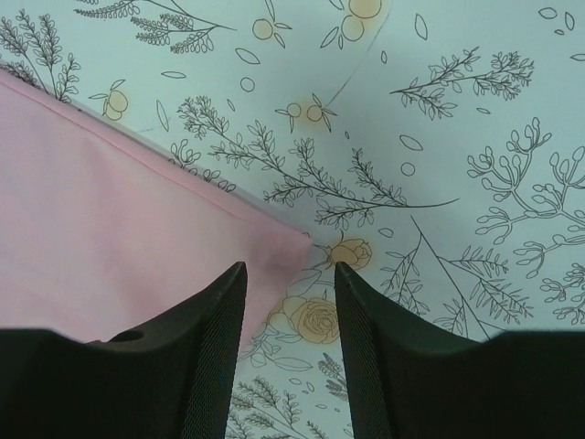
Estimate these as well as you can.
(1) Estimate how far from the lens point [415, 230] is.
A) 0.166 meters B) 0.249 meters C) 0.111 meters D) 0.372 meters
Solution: A
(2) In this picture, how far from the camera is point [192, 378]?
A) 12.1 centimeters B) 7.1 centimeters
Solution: B
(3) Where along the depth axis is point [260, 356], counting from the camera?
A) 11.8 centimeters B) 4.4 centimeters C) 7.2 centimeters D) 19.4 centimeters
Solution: D
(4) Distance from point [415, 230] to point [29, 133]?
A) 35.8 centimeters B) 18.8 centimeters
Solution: B
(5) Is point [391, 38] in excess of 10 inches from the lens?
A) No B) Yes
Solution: A
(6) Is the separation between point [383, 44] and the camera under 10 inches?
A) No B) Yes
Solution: B
